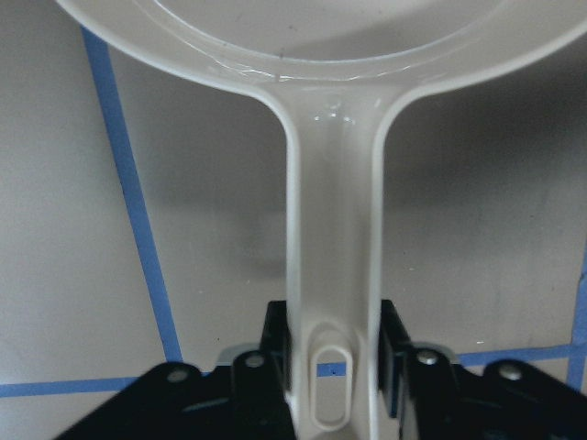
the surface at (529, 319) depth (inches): 9.5
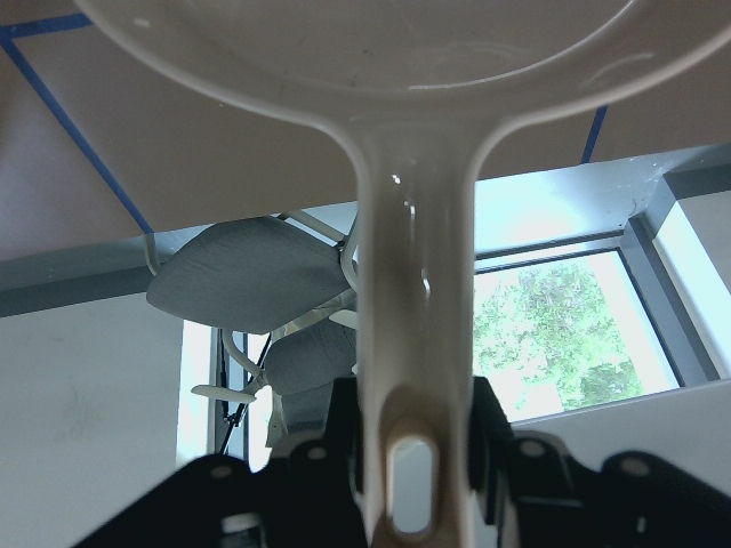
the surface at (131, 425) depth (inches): 66.5
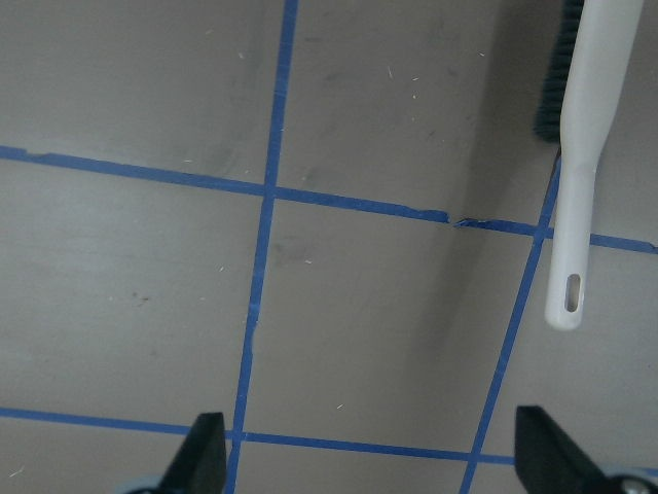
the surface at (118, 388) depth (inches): 17.2
